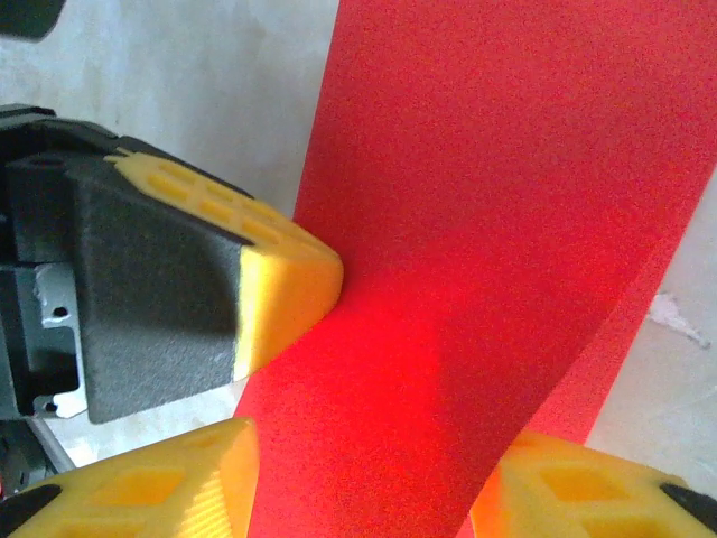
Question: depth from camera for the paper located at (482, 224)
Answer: ~10.6 cm

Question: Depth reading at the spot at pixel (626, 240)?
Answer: ~8.8 cm

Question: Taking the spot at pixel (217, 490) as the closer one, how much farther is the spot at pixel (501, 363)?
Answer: ~3.4 cm

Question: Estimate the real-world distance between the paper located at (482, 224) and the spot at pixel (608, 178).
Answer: ~2.8 cm

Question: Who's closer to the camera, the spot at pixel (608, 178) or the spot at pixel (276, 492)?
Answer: the spot at pixel (608, 178)

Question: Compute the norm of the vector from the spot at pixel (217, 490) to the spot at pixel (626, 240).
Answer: ~8.9 cm

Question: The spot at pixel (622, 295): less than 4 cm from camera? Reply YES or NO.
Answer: NO

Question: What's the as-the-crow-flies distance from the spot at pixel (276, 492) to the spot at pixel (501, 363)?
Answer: ~9.5 cm

